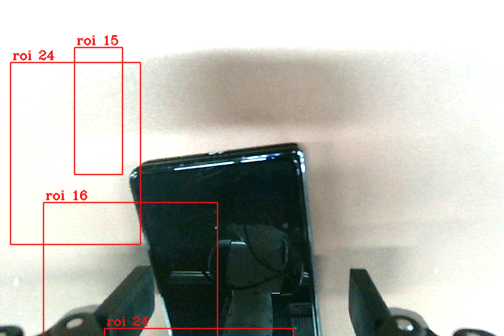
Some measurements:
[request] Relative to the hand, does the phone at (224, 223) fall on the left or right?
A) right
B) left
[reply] B
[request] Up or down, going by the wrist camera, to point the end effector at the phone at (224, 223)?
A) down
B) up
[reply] B
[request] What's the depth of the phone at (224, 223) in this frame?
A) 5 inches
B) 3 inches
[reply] A
